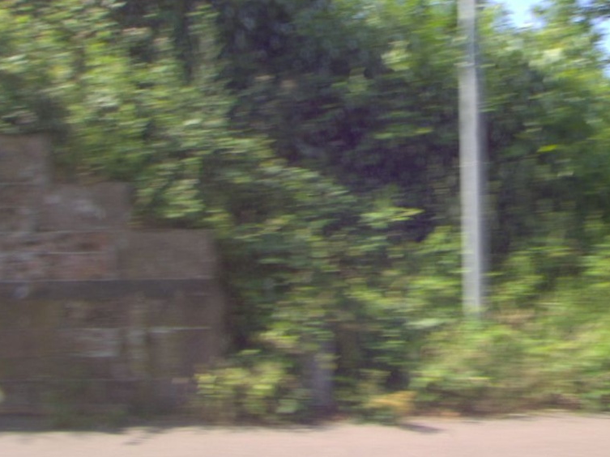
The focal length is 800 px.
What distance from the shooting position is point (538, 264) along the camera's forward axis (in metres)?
8.70

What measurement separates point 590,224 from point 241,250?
4454mm

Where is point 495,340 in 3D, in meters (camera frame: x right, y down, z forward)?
(1.81, 1.01, 7.35)

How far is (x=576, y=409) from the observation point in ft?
22.6

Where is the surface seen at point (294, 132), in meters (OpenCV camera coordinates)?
(-0.11, -1.12, 9.83)

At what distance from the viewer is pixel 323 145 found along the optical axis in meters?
10.2

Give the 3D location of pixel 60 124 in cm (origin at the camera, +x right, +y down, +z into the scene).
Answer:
(-226, -93, 780)

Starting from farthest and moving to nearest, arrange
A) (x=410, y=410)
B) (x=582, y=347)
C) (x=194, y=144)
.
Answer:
1. (x=194, y=144)
2. (x=582, y=347)
3. (x=410, y=410)

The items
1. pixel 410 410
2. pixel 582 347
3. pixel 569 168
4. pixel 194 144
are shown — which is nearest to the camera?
pixel 410 410

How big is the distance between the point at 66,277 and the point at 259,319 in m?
1.82

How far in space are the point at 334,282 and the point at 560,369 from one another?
2.25 meters

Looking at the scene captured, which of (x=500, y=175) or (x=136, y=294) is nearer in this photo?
(x=136, y=294)

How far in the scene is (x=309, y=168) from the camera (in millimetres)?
9797

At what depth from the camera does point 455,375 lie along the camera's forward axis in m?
6.93

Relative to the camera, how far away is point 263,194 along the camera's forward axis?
9.21 metres

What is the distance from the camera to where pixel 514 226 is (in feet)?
31.4

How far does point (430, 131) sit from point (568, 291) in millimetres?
2769

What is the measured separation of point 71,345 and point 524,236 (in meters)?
5.16

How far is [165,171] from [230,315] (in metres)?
1.63

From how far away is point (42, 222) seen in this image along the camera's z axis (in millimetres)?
7623

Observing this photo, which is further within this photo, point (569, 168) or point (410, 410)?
point (569, 168)

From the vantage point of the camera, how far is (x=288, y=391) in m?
7.09

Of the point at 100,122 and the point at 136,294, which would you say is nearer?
the point at 136,294
